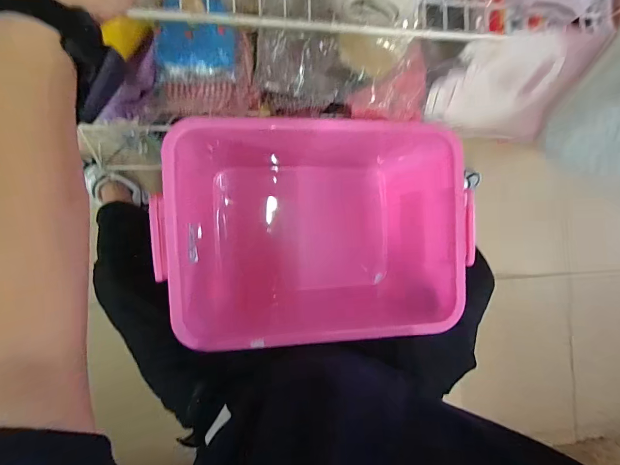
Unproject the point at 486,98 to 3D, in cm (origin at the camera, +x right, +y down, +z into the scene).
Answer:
(13.0, -9.9, 23.9)

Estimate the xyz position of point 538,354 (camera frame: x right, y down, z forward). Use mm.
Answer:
(939, 503, 1326)

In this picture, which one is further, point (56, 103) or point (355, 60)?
point (355, 60)

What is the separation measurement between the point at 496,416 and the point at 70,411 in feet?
5.612

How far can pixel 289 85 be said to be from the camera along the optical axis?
1.999ft

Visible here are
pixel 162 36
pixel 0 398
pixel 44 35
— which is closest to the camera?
pixel 0 398

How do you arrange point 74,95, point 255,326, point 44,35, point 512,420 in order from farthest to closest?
point 512,420
point 255,326
point 74,95
point 44,35

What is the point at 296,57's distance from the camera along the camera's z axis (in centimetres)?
60.1

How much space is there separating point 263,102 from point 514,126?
572mm

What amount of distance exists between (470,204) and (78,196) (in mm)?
602

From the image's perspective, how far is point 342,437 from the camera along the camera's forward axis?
43.9 cm

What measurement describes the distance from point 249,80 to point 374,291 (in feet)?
1.974

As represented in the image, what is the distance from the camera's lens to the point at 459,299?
2.006ft

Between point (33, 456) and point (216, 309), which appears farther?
point (216, 309)

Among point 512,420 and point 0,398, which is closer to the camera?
point 0,398

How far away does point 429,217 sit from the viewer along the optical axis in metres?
0.691

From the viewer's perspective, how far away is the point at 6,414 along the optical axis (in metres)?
0.173

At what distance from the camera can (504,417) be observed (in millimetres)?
1409

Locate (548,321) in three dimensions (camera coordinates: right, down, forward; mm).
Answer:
(953, 358, 1291)

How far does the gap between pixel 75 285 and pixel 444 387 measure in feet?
1.967

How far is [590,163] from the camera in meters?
0.175

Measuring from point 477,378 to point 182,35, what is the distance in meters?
1.699

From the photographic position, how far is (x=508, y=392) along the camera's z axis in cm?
140.8
